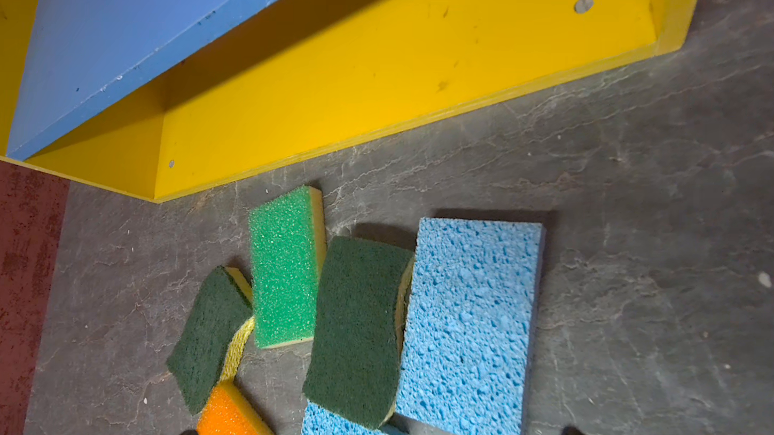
Query: If this photo were flipped upside down, would the light blue sponge at x=477, y=260 appear below the yellow underside at x=438, y=26?
Result: no
Query: If an outpainting tool extended the scene outward past the green sponge at x=353, y=375, away from the light blue sponge at x=477, y=260, which border would grow, left or right?
Result: left
Query: Sweeping upward from the bottom border of the picture, would the yellow underside at x=438, y=26 be reached after the light blue sponge at x=477, y=260?
Result: yes
Query: Which direction, right or left as seen in the image, should the light blue sponge at x=477, y=260 be nudged to get it farther from the green sponge at x=353, y=375?
Result: right
